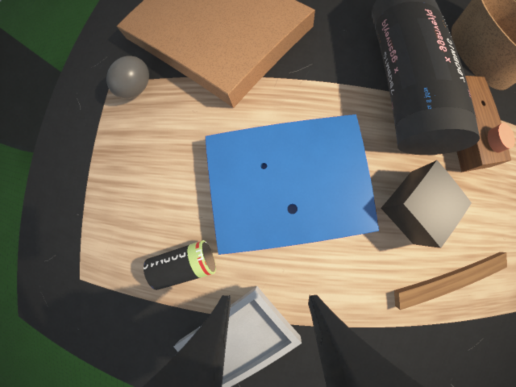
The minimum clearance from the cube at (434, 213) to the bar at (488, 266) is 3.3 centimetres.
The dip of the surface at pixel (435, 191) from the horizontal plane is 0°.
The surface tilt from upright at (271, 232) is 90°.
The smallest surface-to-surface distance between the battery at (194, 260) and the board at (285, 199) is 0.8 centimetres.
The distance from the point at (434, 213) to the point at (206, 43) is 21.8 centimetres.
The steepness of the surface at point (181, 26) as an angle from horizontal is 0°.
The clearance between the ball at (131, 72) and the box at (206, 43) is 1.5 centimetres.
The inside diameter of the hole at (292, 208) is 0.7 centimetres.
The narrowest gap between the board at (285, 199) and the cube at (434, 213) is 1.0 centimetres.
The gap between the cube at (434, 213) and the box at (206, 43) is 14.4 centimetres.
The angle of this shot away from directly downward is 9°.
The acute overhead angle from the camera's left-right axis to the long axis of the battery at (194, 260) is 19°.
